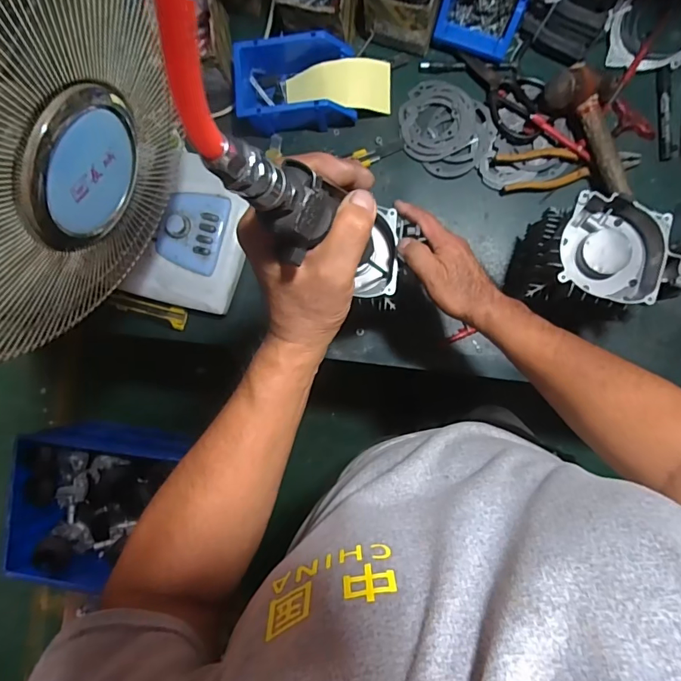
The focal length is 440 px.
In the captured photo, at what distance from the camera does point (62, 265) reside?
1.252 ft

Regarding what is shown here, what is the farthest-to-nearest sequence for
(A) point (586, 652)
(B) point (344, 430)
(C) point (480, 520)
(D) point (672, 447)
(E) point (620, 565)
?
1. (B) point (344, 430)
2. (D) point (672, 447)
3. (C) point (480, 520)
4. (E) point (620, 565)
5. (A) point (586, 652)

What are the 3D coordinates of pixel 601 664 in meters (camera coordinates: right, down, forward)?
(0.092, 0.113, 0.153)

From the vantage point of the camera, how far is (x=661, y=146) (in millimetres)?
671

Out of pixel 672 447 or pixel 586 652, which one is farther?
pixel 672 447

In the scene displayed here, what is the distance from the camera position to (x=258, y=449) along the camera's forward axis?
0.314m

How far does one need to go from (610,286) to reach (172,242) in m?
0.613

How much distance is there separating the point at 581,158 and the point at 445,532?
0.647 metres

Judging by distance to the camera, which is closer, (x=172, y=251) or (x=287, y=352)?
(x=287, y=352)

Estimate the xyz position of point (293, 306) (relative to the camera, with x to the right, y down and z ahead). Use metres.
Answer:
(-0.032, -0.023, 0.293)

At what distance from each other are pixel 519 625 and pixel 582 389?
0.849 feet

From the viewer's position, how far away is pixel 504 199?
27.40 inches

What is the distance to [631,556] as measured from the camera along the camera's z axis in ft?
0.634

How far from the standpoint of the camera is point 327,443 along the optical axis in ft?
4.704

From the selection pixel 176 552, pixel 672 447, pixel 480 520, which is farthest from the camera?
pixel 672 447

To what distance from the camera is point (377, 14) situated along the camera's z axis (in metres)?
0.656

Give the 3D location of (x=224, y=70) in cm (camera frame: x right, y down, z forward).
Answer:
(-18.6, -43.3, 70.0)

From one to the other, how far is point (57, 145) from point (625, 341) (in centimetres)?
75.4

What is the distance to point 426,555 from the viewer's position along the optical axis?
23.6cm

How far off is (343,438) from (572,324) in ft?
2.978

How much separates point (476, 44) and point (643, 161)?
1.043ft

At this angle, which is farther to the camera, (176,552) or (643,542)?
(176,552)

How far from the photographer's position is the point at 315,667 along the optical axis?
0.179m
